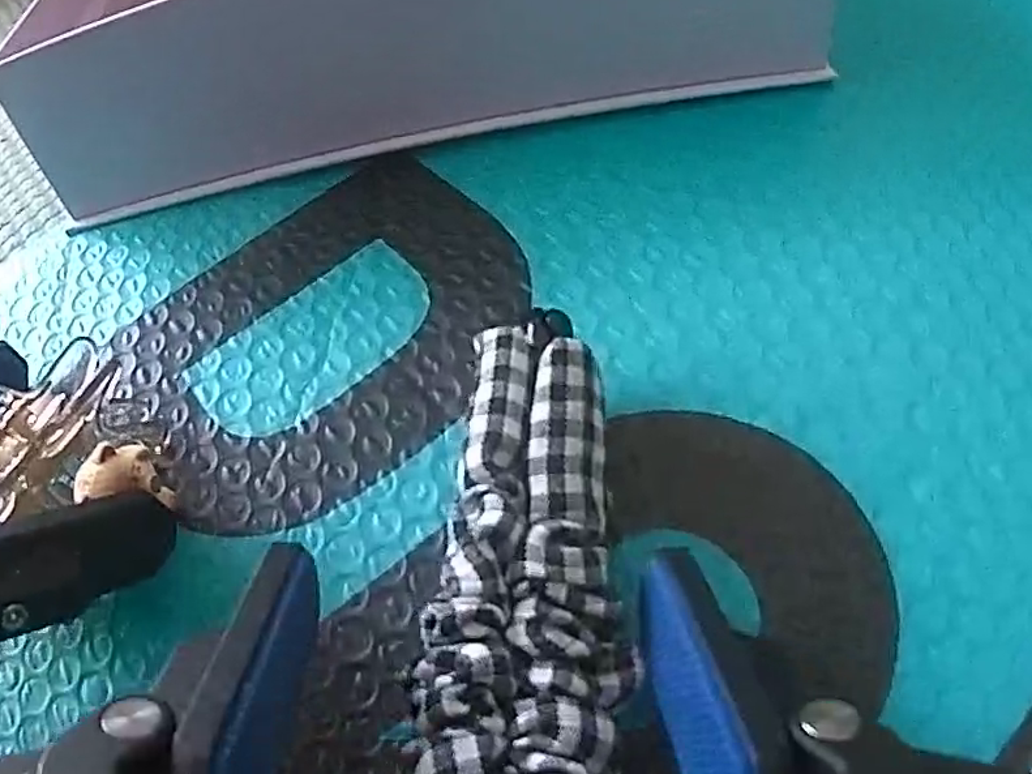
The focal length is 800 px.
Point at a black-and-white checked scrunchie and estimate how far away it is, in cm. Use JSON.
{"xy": [521, 676], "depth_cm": 10.9}
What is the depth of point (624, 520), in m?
0.142
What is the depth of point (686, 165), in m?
0.192
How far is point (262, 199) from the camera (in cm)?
21.2
